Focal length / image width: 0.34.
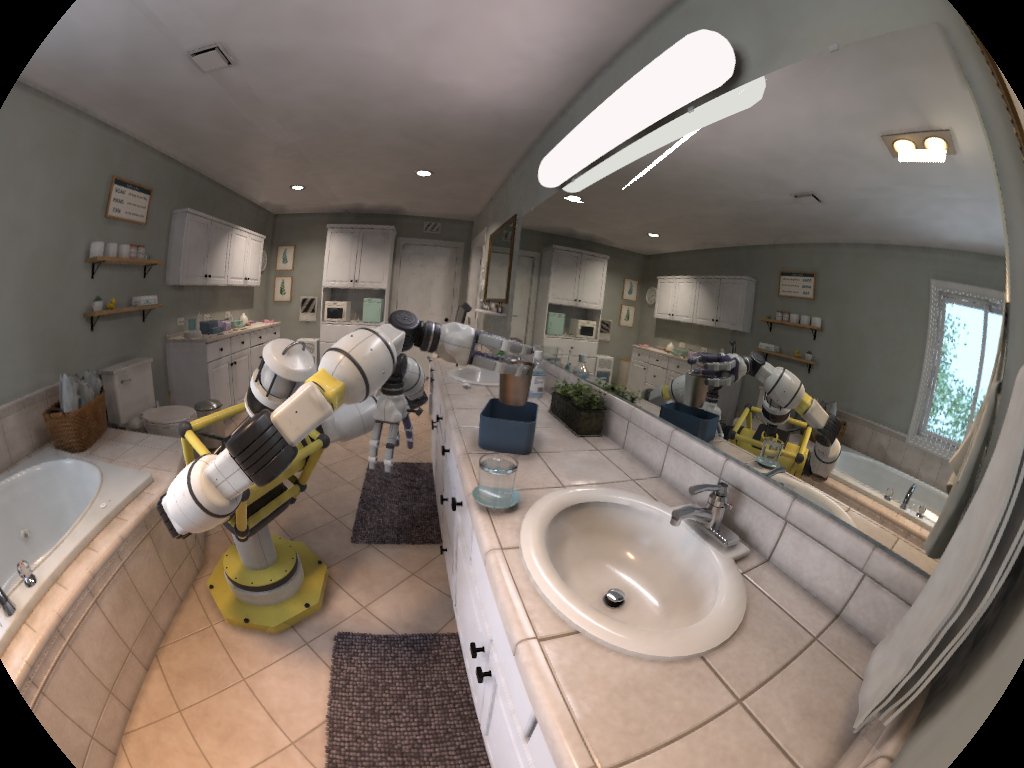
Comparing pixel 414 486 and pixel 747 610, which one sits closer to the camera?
pixel 747 610

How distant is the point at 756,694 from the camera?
9.41 inches

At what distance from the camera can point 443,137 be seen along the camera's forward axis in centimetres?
205.9

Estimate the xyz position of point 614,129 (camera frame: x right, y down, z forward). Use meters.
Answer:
(0.350, -0.869, 0.941)

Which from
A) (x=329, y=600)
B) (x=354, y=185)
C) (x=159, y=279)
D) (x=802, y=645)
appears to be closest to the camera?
(x=802, y=645)

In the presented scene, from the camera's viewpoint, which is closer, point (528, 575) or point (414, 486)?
point (528, 575)

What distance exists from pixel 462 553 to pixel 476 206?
404.3 centimetres

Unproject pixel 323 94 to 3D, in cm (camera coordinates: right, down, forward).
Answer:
(-108.9, -167.3, 132.1)

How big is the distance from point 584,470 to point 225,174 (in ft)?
12.942

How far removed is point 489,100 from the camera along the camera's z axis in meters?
1.544

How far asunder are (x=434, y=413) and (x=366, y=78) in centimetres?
207.6

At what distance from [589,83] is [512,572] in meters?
2.004

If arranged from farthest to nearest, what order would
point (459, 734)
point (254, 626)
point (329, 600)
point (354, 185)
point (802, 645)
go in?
point (354, 185)
point (329, 600)
point (254, 626)
point (459, 734)
point (802, 645)

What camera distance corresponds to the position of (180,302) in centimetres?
214.7

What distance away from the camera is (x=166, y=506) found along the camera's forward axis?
0.545 metres

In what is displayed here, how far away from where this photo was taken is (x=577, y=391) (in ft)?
4.040

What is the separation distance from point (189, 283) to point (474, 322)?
142.22 inches

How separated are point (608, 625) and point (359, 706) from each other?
0.990 m

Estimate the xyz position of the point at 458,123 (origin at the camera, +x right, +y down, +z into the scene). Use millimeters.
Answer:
(-352, -1714, 1844)

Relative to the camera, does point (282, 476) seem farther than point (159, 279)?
No

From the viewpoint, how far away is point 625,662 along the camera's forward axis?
33.3cm

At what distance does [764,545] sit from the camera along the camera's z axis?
53.0cm

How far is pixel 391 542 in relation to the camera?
5.263 feet
